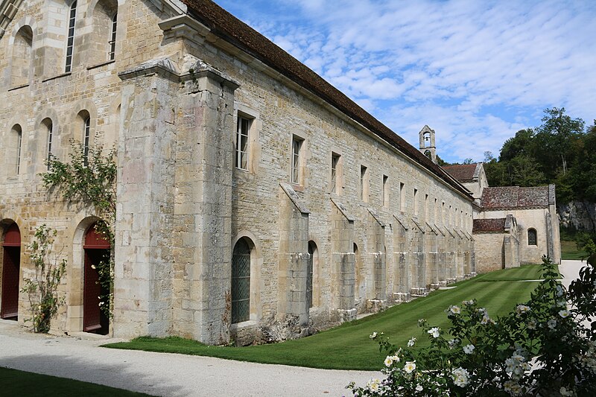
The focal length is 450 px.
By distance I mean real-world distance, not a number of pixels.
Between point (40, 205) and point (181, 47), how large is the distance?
6103 mm

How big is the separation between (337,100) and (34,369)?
1379cm

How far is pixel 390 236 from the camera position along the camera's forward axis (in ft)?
74.0

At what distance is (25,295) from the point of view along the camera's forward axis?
1234 cm

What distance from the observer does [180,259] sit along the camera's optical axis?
31.3 feet

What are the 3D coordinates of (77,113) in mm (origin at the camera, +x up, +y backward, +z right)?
(2240, -11789, -5827)

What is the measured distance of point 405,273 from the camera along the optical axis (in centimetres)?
2277

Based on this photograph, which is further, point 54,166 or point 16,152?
point 16,152

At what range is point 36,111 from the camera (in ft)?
42.1

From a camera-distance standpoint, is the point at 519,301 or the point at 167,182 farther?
the point at 519,301

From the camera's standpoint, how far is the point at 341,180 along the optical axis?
1747cm

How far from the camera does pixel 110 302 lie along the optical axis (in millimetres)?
10102

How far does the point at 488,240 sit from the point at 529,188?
10.2 metres

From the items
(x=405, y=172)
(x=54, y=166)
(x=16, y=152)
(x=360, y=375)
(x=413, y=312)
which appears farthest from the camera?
(x=405, y=172)

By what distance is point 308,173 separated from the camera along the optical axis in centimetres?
1512

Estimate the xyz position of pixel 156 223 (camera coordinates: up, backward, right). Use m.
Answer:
(-0.53, -9.35, -2.97)

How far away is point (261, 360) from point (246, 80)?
24.3 ft

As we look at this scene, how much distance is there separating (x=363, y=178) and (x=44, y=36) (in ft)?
42.9

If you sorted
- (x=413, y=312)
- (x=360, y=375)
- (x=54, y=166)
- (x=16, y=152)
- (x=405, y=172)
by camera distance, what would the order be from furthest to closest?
(x=405, y=172) > (x=413, y=312) > (x=16, y=152) > (x=54, y=166) > (x=360, y=375)

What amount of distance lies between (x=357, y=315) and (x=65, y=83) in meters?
13.1

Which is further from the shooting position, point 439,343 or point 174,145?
point 174,145

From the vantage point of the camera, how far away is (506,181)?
2968 inches

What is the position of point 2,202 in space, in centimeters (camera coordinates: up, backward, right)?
(-13, -1324, -875)
